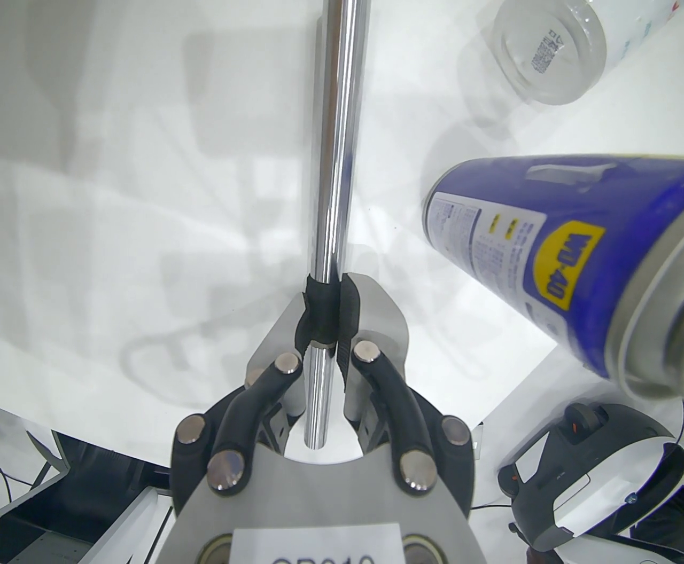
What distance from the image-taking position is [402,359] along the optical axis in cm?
8.9

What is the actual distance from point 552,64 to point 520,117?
2.7 cm

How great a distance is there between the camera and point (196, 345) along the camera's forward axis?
0.508ft

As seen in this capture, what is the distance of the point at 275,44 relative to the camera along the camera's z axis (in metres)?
0.091

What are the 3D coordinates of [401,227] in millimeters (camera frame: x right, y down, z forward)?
(32, -27, 123)

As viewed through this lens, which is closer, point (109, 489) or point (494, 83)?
point (494, 83)

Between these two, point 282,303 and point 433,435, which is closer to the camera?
point 433,435

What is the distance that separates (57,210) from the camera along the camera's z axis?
0.118 m

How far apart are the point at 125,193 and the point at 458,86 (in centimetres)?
15.4

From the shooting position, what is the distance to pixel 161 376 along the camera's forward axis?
0.166m

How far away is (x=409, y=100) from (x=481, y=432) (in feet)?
3.905

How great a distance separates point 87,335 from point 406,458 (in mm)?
191

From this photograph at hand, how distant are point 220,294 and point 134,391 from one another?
0.105 meters

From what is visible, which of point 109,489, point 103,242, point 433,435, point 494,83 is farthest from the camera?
point 109,489

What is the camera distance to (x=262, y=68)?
0.095 meters

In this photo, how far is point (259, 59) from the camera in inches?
3.69

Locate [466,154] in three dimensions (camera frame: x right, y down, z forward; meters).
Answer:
(0.058, -0.057, 0.108)

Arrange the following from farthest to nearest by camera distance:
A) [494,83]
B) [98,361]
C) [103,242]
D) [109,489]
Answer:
[109,489] → [98,361] → [103,242] → [494,83]

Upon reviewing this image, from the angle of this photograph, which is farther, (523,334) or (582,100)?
(523,334)

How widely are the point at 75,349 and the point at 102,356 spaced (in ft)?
0.058

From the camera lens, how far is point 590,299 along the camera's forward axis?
0.042m

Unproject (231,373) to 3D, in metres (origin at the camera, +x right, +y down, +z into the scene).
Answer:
(-0.065, 0.057, 0.165)

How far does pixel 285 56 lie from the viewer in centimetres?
9.3
